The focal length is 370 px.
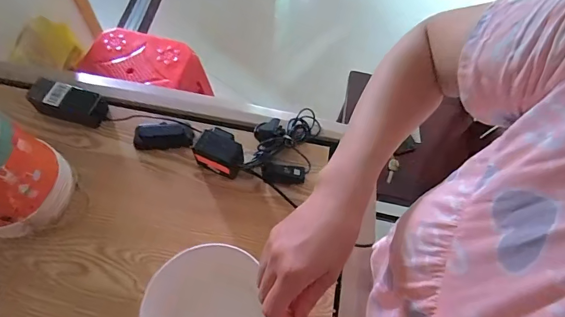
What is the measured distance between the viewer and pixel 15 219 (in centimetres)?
56.7

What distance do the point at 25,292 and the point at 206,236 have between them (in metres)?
0.28

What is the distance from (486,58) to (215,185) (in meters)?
0.50

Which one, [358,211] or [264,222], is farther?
[264,222]

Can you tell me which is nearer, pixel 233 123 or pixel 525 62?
pixel 525 62

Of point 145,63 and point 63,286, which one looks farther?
point 145,63

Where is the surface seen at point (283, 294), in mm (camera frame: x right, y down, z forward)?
(1, 110, 297)

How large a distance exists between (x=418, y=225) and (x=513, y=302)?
0.291 feet

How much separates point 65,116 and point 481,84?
69.5 cm

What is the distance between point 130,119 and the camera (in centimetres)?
71.8

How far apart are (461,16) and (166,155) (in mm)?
539

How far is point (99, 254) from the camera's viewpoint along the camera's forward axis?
1.984 feet

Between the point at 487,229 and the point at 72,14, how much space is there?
4.869 feet

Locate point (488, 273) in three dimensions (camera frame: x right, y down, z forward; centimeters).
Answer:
(13.7, 7.7, 24.5)

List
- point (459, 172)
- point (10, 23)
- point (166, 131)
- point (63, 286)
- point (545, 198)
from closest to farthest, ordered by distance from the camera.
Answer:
point (545, 198) → point (459, 172) → point (63, 286) → point (166, 131) → point (10, 23)

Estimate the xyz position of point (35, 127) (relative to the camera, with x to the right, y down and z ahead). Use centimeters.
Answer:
(-47.4, -5.9, 70.6)

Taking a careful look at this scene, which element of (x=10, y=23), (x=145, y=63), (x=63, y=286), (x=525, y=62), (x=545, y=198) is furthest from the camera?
(x=10, y=23)

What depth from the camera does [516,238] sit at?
9.23 inches

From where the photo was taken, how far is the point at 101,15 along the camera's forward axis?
7.537 feet

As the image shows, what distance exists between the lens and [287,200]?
655mm

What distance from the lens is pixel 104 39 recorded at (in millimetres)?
1057

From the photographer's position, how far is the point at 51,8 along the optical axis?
4.151 ft

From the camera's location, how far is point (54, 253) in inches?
23.56
